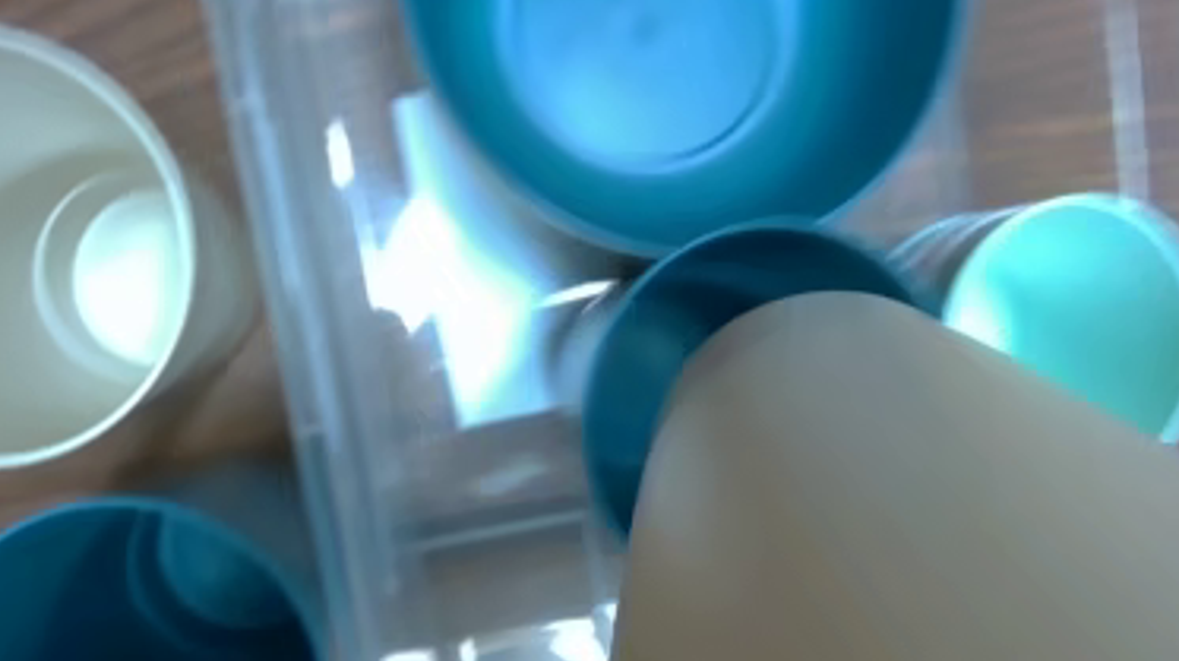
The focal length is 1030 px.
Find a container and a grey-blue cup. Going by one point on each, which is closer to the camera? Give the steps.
Container: at (1098, 102), depth ≈ 41.8 cm
Grey-blue cup: at (690, 49), depth ≈ 35.9 cm
Depths: 35.9 < 41.8
Answer: grey-blue cup
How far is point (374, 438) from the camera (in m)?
0.392
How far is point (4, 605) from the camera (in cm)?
25.5
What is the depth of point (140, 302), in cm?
37.3
